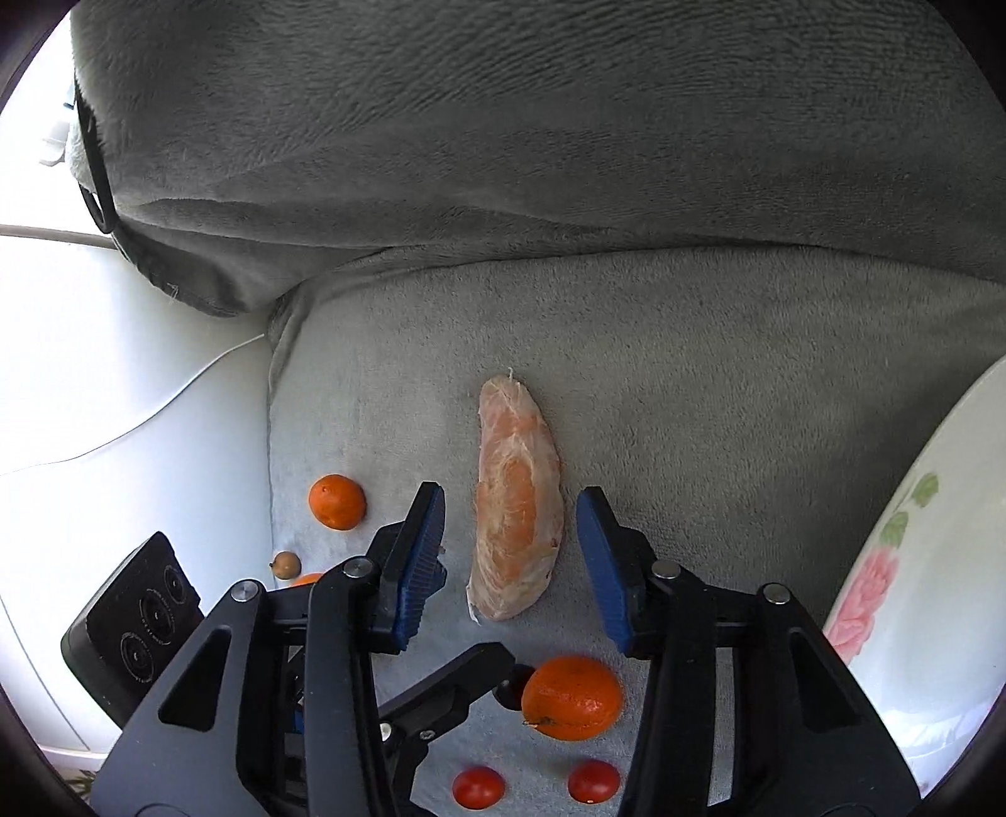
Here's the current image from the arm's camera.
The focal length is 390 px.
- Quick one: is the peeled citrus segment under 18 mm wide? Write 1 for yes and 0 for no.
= 0
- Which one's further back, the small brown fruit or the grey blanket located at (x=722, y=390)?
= small brown fruit
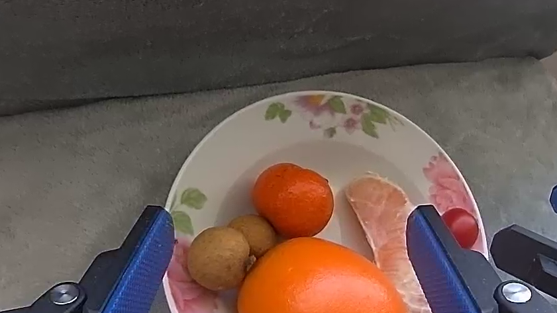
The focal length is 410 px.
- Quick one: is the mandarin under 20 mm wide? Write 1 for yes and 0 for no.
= 0
